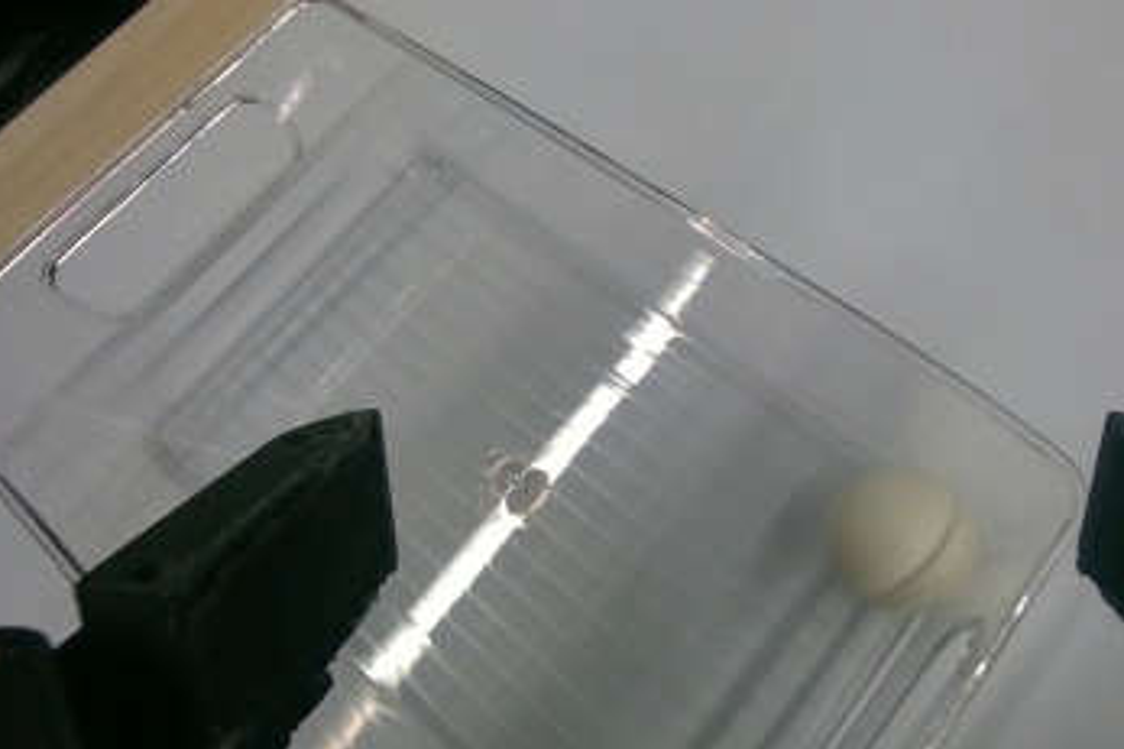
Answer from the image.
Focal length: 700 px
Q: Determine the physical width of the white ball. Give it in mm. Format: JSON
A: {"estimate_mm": 36}
